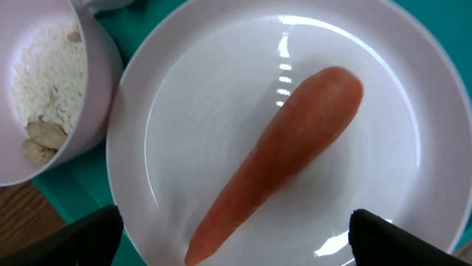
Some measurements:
Looking at the image, how far left or right of the fingertips is the white bowl at <25, 14>?
Options: 143 mm right | 143 mm left
143 mm left
Looking at the image, how far left or right of the fingertips is the teal plastic serving tray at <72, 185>?
Options: 117 mm left | 117 mm right
117 mm left
Up or down in the image to point at the white bowl at <25, 14>?
Options: up | down
up
Report the distance the white bowl at <25, 14> lies ahead of the fingertips along the gripper's heading.
Options: 250 mm | 165 mm | 109 mm | 378 mm
109 mm
Please report the distance between the lens and the teal plastic serving tray.
Options: 543 mm | 95 mm | 304 mm | 170 mm
170 mm
